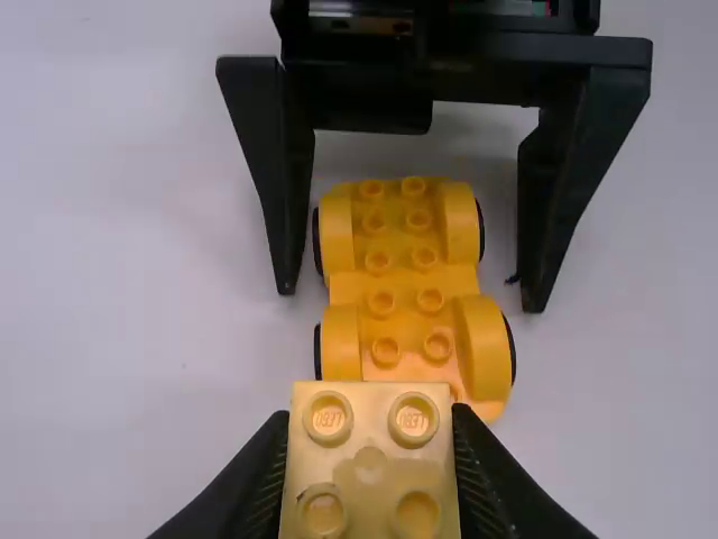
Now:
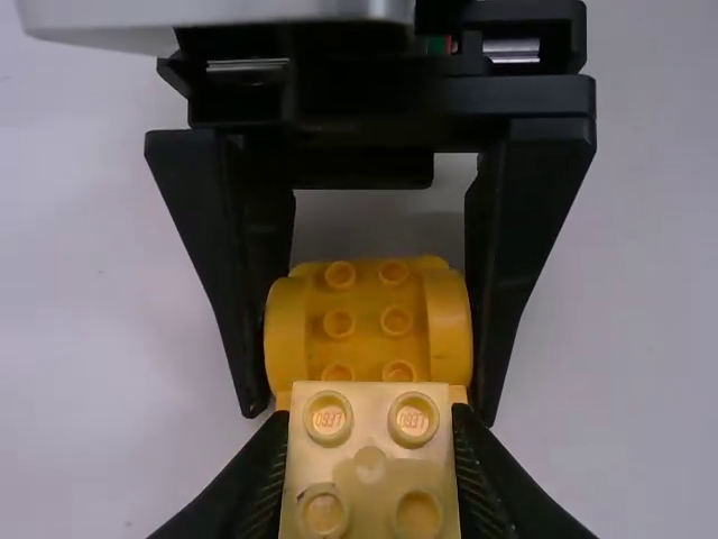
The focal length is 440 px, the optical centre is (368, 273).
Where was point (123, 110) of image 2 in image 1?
[189, 54]
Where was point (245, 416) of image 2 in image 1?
[280, 292]
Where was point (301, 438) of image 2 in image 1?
moved
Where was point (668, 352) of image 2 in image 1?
[624, 288]
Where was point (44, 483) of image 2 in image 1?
[120, 331]
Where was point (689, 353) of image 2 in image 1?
[642, 290]
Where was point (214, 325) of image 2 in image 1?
[257, 231]
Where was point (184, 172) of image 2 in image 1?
[255, 92]
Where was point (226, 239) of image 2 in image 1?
[280, 149]
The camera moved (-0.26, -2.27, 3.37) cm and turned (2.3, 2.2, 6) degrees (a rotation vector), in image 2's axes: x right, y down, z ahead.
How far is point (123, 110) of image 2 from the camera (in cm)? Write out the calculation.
In image 1: (189, 54)
Lens distortion: small
With the camera's turn undone = (189, 54) rotated by (-2.3, -2.2, -6) degrees = (151, 93)
Parallax in x = 151 - 123 = 28 px
Pixels from centre = 151 - 368 = -217 px
Depth = (focal length · move right - pixels from centre · move ahead) / parallax = (440 · (-0.26) - (-217) · 3.37) / 28 = (-114.4 - (-731.29)) / 28 = 616.89 / 28 = 22.0 cm
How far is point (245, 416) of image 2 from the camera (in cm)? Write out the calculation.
In image 1: (280, 292)
Lens distortion: small
With the camera's turn undone = (280, 292) rotated by (-2.3, -2.2, -6) degrees = (265, 320)
Parallax in y = 320 - 416 = -96 px
Pixels from centre = 320 - 273 = 47 px
Depth = (focal length · move down - pixels from centre · move ahead) / parallax = (440 · (-2.27) - 47 · 3.37) / (-96) = (-998.8 - 158.39) / (-96) = -1157.19 / (-96) = 12.1 cm
